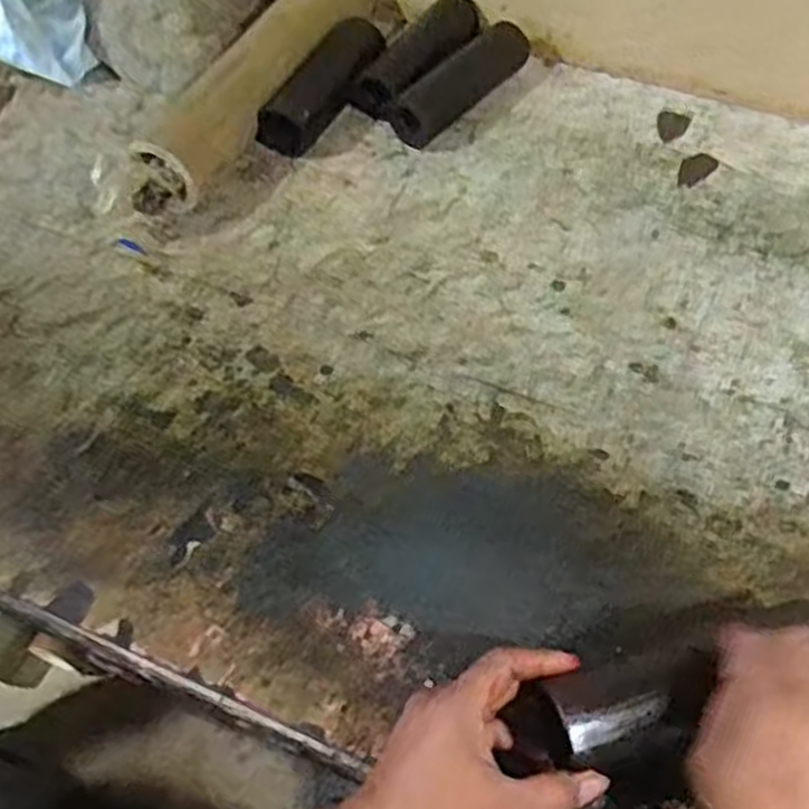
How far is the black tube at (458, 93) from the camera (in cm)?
87.9
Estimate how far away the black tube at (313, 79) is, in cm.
85.4
